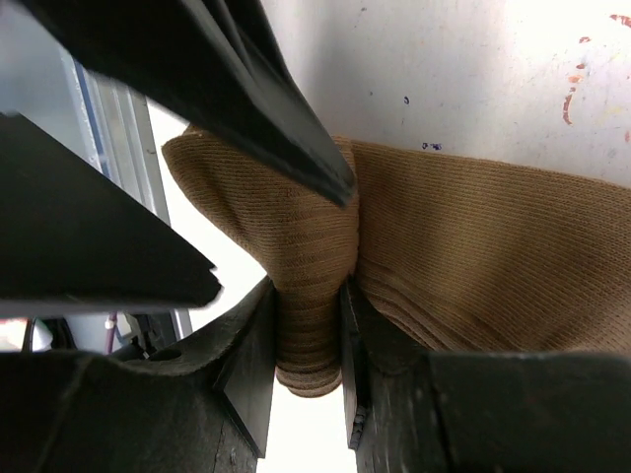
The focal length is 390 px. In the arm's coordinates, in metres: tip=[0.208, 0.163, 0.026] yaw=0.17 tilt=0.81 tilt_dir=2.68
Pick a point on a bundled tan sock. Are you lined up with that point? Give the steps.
Bundled tan sock: at (487, 255)
Where the gripper would land if it went straight down: (339, 264)
Gap right in the image: about 0.061 m
Gap up in the image: about 0.029 m
Image right, in the arm's axes = (cos(yaw), sin(yaw)) = (cos(0.17), sin(0.17)) = (0.986, 0.169)
Image up, in the arm's axes = (-sin(yaw), cos(yaw)) = (-0.169, 0.986)
Move = gap right * image right + gap up * image up = 0.061 * (0.986, 0.169) + 0.029 * (-0.169, 0.986) = (0.055, 0.039) m
Target = tip + move = (0.208, 0.163) + (0.055, 0.039) = (0.263, 0.202) m
Length of the move = sqrt(0.055^2 + 0.039^2) = 0.067 m
Lined up (within 0.02 m)? 0.067 >= 0.02, so no
